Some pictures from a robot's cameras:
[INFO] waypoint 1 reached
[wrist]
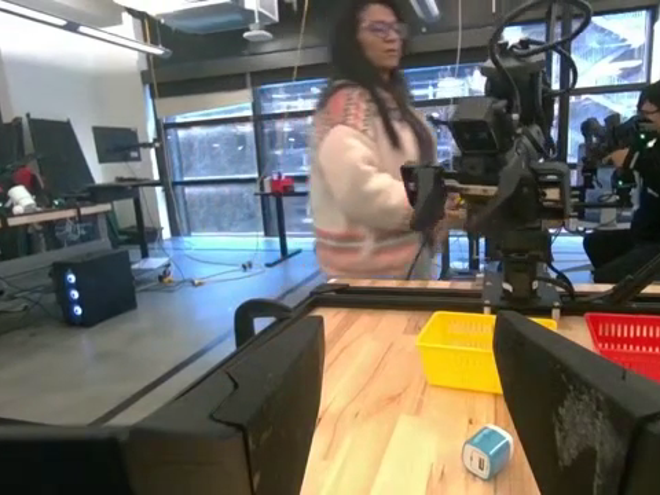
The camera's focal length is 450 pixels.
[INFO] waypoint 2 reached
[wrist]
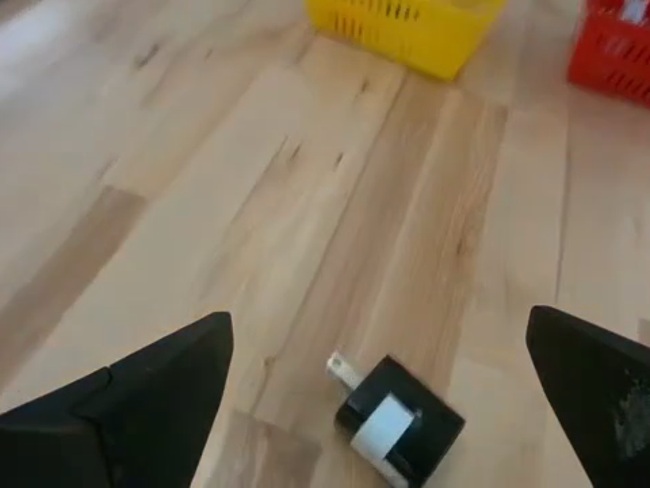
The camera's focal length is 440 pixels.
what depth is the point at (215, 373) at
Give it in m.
0.10
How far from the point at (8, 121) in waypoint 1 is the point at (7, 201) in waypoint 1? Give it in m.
1.06
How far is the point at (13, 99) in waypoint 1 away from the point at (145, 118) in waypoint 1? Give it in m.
1.31
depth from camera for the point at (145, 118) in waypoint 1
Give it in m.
5.15
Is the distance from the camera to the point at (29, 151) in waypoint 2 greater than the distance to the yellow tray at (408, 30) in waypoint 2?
no
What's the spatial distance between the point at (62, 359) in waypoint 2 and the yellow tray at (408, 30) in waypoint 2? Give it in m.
0.29
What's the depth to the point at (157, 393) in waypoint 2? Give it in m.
0.07
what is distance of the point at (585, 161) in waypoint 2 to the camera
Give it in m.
0.28
